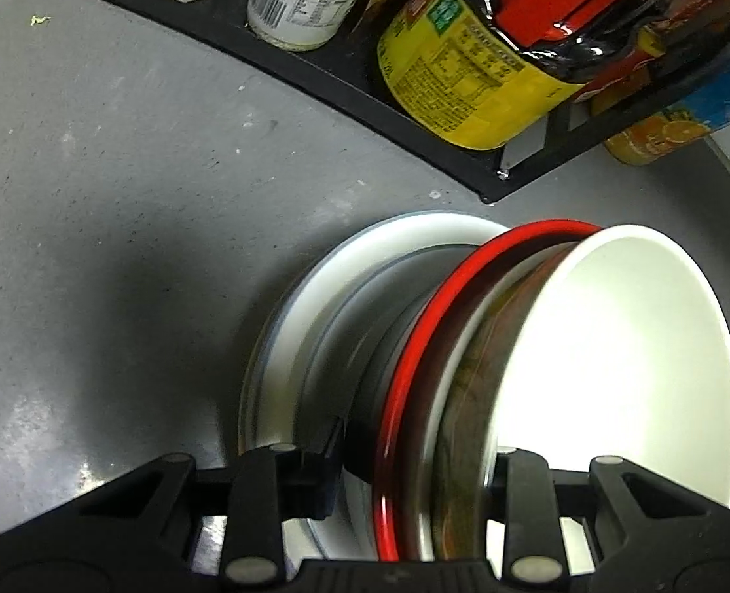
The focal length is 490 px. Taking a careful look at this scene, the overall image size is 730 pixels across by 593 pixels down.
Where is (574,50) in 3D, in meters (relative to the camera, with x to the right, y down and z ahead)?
(0.091, -0.110, 0.182)

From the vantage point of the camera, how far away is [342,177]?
0.246m

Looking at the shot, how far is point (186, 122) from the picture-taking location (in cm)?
21.6

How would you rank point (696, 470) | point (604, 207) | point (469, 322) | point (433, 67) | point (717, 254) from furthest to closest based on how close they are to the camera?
point (717, 254)
point (604, 207)
point (433, 67)
point (696, 470)
point (469, 322)

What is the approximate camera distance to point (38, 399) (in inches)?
6.59

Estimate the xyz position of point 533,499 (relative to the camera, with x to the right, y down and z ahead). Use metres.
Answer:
(0.030, 0.037, 0.078)

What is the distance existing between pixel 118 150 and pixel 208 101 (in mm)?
52

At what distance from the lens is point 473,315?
12.5cm

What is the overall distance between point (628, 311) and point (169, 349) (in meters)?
0.189

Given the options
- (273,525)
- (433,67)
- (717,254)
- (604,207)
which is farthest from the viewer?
(717,254)

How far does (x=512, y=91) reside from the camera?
0.201 m

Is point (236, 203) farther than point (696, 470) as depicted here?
Yes

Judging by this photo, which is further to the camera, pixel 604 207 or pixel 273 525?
pixel 604 207

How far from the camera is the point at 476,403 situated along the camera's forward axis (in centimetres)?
10.6

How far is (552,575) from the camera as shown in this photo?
56mm

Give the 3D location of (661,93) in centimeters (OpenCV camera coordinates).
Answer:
(12.3, -8.7, 16.4)

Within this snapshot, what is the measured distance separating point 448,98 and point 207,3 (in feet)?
0.470

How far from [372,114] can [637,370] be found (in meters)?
0.181

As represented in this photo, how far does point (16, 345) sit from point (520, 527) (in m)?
0.199

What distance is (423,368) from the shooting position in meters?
0.124

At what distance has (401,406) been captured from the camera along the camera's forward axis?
122 mm

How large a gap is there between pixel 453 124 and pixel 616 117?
0.268 ft

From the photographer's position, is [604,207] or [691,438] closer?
[691,438]
